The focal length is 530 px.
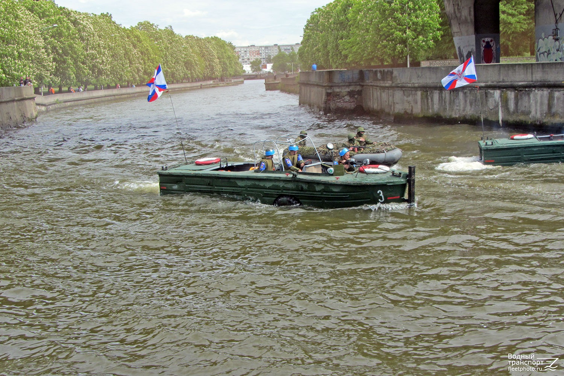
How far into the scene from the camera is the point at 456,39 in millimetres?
29359

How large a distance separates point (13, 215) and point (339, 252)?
8451 mm

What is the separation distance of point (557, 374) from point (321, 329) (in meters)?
2.73

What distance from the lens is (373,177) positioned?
11758mm

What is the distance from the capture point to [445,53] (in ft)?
147

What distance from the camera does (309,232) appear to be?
10.6 m

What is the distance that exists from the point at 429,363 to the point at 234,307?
2876 mm

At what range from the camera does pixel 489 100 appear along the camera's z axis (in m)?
22.7

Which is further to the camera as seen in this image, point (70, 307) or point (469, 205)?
point (469, 205)

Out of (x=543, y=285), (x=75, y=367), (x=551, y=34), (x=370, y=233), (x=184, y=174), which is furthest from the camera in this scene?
(x=551, y=34)

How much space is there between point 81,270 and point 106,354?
3.13 metres

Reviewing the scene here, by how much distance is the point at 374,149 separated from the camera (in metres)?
15.8

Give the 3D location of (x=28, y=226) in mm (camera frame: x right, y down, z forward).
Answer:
(-5738, 881, 12094)

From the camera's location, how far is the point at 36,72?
168 ft

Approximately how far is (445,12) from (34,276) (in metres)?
38.0

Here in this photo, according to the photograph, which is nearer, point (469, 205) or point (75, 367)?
point (75, 367)

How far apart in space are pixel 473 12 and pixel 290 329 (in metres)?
25.9

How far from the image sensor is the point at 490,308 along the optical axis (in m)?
7.18

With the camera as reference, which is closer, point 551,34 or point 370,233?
point 370,233

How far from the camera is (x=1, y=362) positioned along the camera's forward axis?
21.3ft

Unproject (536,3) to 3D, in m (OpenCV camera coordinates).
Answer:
(11.63, -8.44, 24.41)

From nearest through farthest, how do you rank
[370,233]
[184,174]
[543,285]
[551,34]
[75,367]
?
1. [75,367]
2. [543,285]
3. [370,233]
4. [184,174]
5. [551,34]

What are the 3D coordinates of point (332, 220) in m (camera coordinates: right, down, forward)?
(1.07, 0.69, 11.25)
